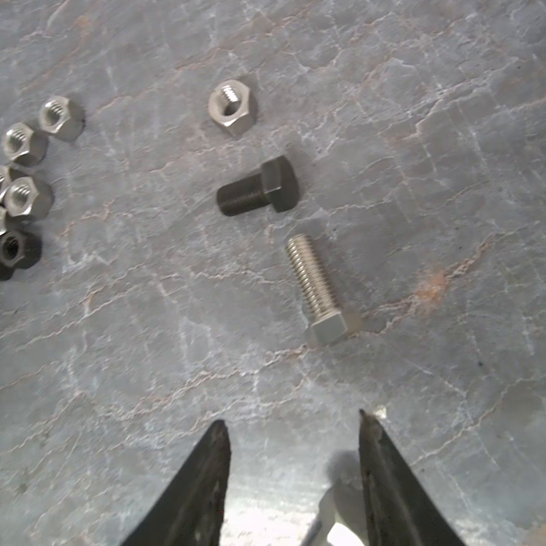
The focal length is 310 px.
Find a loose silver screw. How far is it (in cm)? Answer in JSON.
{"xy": [321, 288], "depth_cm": 14.9}
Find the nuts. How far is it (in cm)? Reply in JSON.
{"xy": [18, 189], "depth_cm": 20.0}
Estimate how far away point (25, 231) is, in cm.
20.2
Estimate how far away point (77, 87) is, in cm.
21.4
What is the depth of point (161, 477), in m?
0.165
